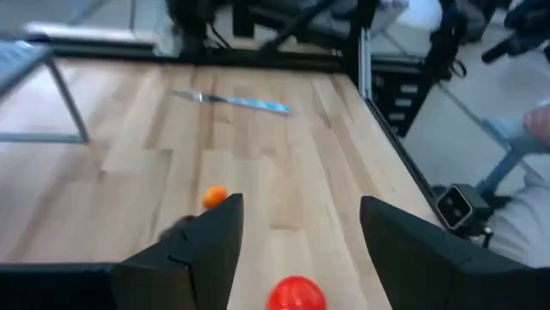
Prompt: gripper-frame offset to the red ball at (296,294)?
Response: 0.006 meters right, 0.134 meters down, 0.086 meters forward

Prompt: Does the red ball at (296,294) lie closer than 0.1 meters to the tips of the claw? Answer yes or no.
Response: no

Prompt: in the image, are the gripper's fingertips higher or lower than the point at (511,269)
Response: higher

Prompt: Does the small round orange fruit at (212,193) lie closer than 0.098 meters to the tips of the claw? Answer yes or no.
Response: no

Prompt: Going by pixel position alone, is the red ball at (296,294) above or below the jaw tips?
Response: below

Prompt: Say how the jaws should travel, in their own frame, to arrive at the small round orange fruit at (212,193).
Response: 0.086 meters left, 0.094 meters down, 0.194 meters forward

